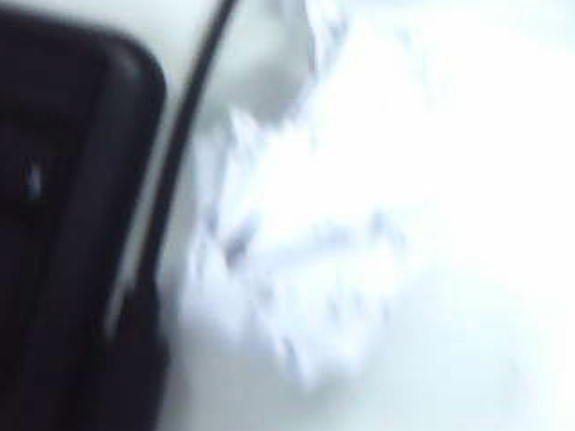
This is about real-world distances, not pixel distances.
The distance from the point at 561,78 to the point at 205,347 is 10.3 cm.
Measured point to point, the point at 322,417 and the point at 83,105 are 8.4 cm apart.
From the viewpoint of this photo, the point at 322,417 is 18.2 cm away.
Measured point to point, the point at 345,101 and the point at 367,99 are 0.4 cm apart.
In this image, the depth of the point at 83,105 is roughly 17.8 cm.
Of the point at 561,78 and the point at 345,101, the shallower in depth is the point at 345,101.
